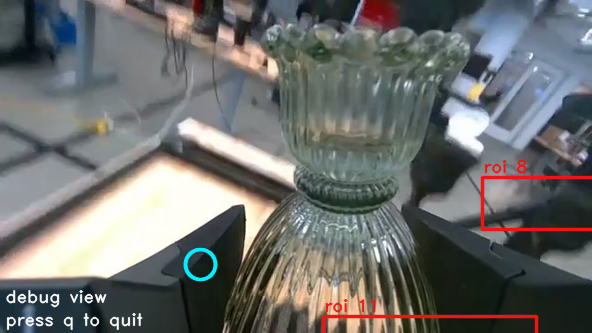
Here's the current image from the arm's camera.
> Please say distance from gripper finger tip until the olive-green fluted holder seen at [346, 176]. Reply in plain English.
Distance from the fingertips to the olive-green fluted holder seen at [346, 176]: 3.3 cm.
